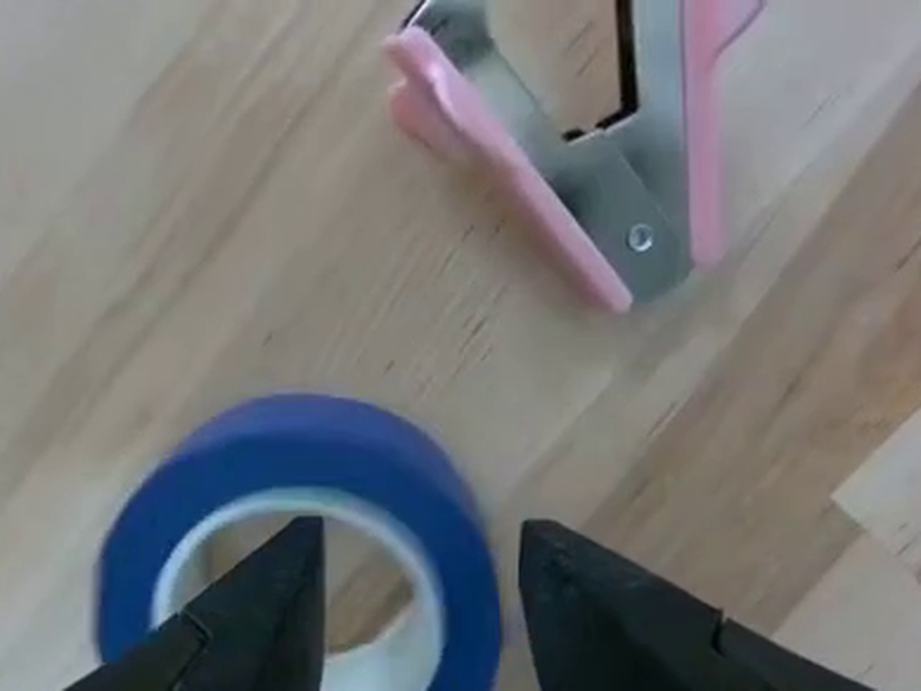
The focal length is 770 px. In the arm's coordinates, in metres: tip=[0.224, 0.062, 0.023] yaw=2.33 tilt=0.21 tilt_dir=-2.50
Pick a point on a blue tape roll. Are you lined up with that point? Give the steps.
Blue tape roll: pixel (297, 441)
Spot straight below the gripper: (425, 569)
Offset right in the picture ≈ -0.018 m
Offset up in the picture ≈ 0.019 m
Picture right, in the arm's axes = (cos(yaw), sin(yaw)) = (cos(2.33), sin(2.33)) = (-0.688, 0.725)
Picture up, in the arm's axes = (-sin(yaw), cos(yaw)) = (-0.725, -0.688)
Move = offset right × picture right + offset up × picture up = -0.018 × (-0.688, 0.725) + 0.019 × (-0.725, -0.688) = (-0.001, -0.026) m
Target = tip + move = (0.224, 0.062) + (-0.001, -0.026) = (0.223, 0.036) m
Length of the move = √((-0.001)² + (-0.026)²) = 0.026 m
Lined up (within 0.02 m)? 0.026 ≥ 0.02, so no
